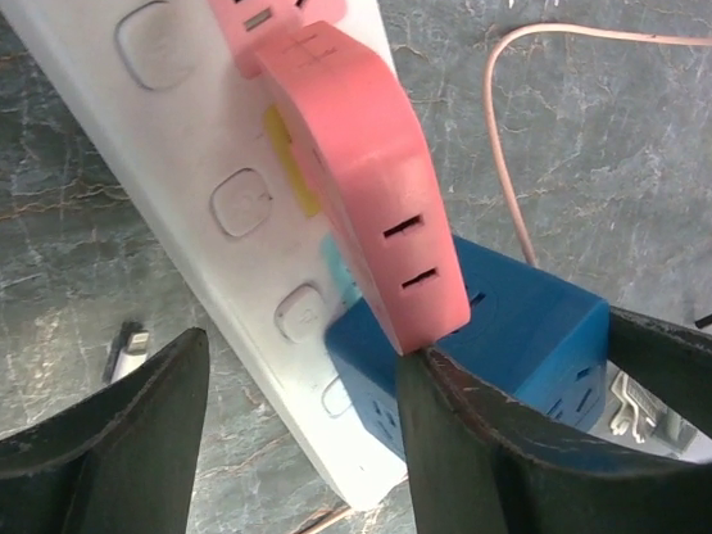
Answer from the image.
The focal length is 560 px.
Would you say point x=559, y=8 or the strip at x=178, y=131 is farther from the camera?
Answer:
Point x=559, y=8
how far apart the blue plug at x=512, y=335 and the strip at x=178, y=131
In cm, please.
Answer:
About 10.1cm
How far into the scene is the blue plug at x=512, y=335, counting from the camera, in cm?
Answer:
About 15.5cm
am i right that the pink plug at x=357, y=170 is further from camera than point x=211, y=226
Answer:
No
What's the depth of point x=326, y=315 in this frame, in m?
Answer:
About 0.171m
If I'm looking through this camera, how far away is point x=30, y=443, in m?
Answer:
About 0.073m
